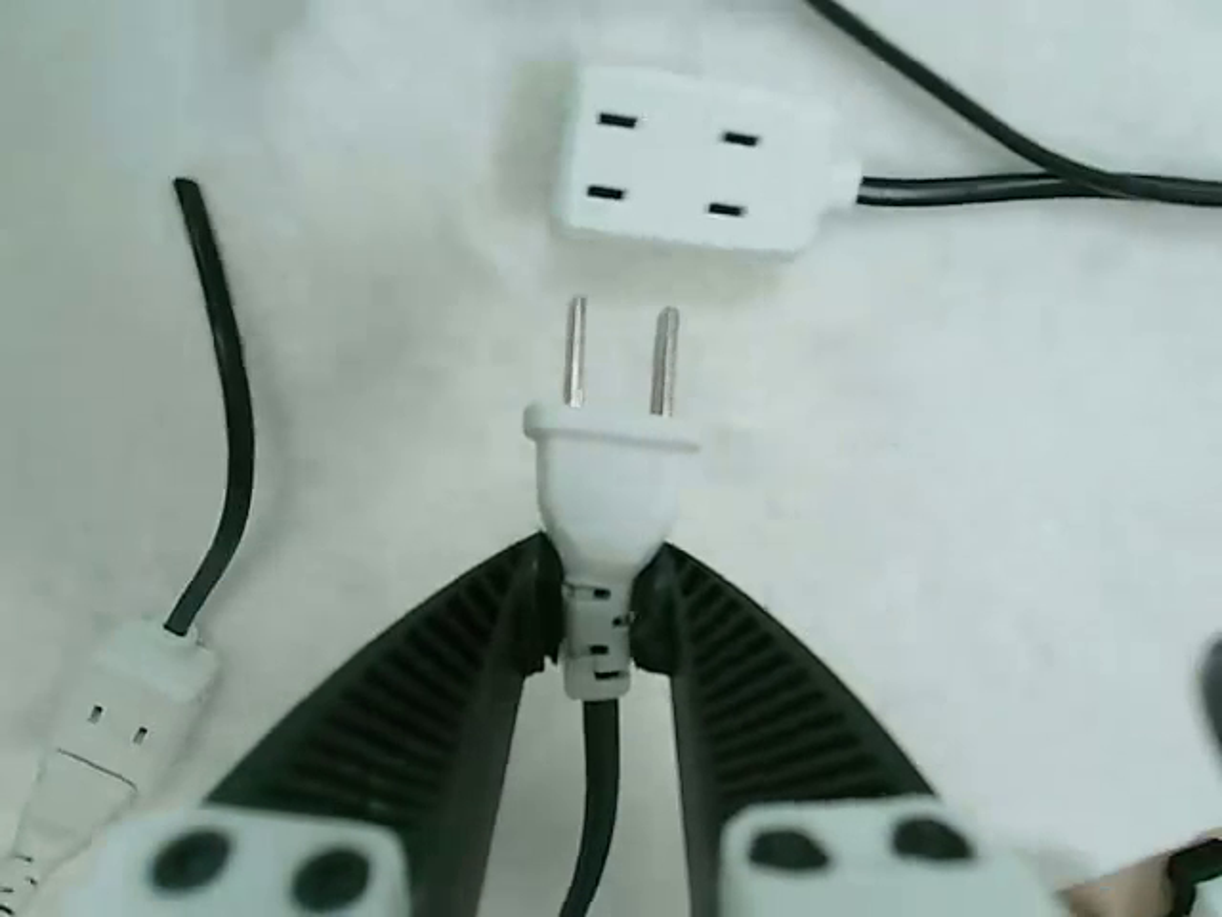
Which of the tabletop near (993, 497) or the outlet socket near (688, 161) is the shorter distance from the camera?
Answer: The outlet socket is nearer.
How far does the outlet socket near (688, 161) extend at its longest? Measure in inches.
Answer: It comes to about 2.2 in.
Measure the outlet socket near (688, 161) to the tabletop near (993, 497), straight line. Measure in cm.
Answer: Straight line: 10.6 cm.
